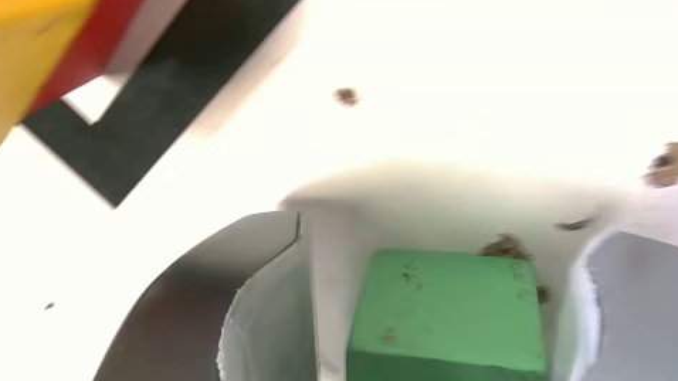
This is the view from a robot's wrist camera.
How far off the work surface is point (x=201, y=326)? 6.5 centimetres.
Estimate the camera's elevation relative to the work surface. 12.4 centimetres.
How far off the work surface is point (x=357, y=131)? 0.0 centimetres.
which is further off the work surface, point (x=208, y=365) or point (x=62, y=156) Point (x=208, y=365).
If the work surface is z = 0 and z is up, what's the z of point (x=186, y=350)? 7.0 centimetres.
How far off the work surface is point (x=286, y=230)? 3.7 centimetres.
